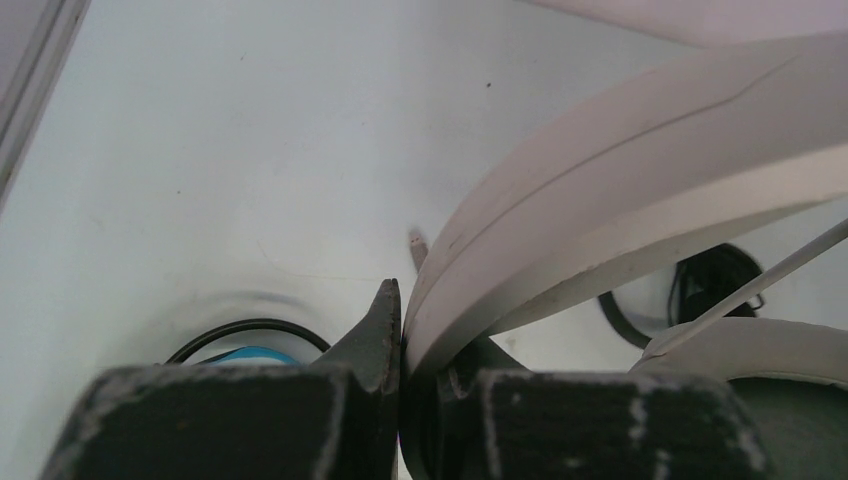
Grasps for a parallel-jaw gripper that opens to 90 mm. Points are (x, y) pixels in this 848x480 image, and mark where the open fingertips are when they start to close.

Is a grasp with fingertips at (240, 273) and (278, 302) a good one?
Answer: No

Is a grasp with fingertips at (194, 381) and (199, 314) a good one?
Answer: Yes

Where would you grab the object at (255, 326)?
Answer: [[216, 305], [225, 365]]

